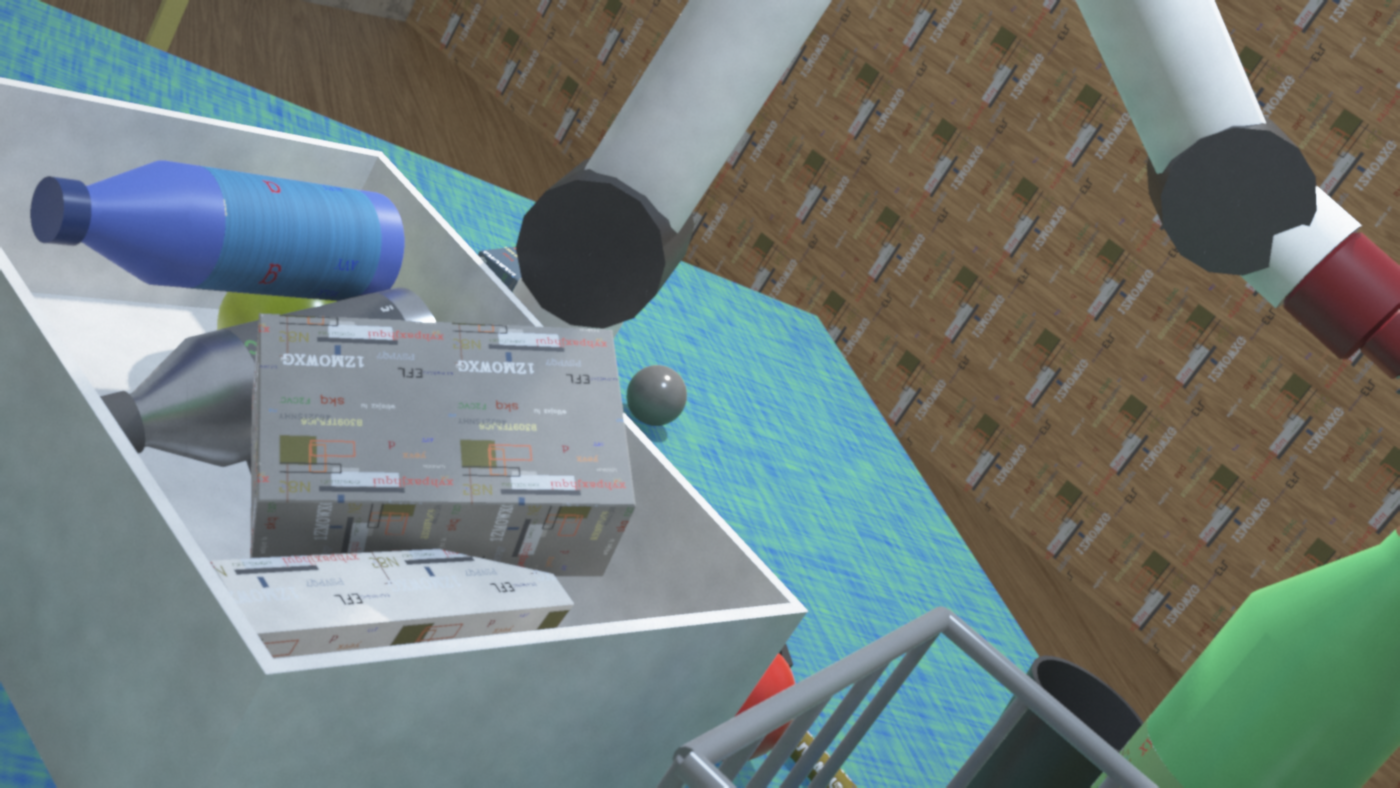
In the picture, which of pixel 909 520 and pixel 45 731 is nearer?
pixel 45 731

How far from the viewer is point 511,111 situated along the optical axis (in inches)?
190.50

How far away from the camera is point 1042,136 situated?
3.973 metres

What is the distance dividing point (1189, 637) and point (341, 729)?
356.4cm

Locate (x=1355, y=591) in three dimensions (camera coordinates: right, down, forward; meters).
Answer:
(0.281, 0.085, 0.692)

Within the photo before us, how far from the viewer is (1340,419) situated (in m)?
3.642

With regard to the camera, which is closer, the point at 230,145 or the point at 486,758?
the point at 486,758

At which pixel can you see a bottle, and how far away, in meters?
[228,230], 0.753 meters

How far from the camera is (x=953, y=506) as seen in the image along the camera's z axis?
4009 mm

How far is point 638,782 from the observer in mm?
753

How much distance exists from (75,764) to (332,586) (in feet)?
0.364

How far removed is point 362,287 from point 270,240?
67 millimetres

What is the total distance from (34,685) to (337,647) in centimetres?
11.3

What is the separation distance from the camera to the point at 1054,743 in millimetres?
829

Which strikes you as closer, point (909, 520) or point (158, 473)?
point (158, 473)

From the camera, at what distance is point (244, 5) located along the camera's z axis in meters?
4.379

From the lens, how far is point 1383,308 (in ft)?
2.912

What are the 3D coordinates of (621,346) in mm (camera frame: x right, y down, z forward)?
(-60, -36, 1228)
